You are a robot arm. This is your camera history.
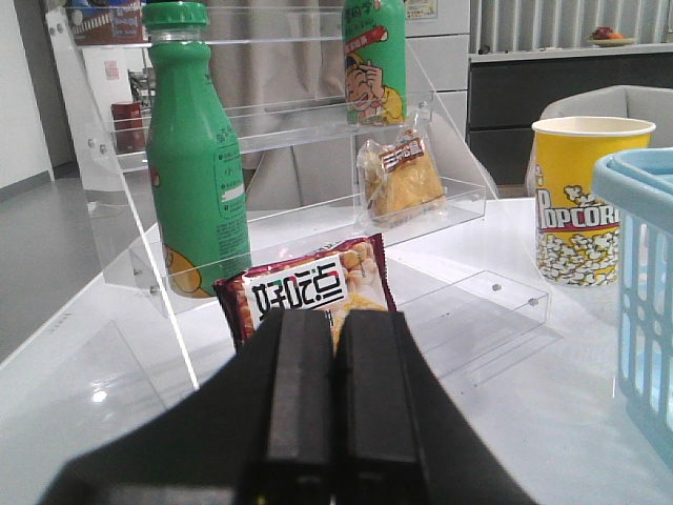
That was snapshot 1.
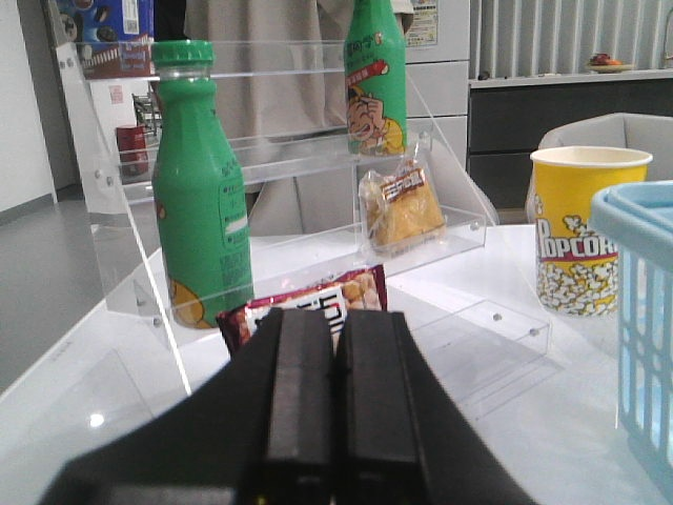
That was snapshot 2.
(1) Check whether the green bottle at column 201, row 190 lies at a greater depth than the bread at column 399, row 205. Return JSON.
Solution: {"answer": false}
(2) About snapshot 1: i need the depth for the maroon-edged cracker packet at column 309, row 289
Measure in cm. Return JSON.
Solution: {"answer_cm": 37.4}
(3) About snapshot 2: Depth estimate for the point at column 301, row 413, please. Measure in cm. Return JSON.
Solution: {"answer_cm": 7.9}
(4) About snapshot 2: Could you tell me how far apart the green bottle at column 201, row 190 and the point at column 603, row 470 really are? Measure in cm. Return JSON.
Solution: {"answer_cm": 34.5}
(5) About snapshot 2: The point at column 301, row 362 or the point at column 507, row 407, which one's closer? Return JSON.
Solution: {"answer": "point at column 301, row 362"}
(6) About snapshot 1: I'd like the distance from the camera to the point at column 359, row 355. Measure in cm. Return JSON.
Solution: {"answer_cm": 9.3}
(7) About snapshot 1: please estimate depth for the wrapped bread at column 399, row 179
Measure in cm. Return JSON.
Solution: {"answer_cm": 48.9}
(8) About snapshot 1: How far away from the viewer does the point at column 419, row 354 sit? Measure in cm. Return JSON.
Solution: {"answer_cm": 9.7}
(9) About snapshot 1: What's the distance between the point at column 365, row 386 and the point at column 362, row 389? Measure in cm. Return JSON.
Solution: {"answer_cm": 0.1}
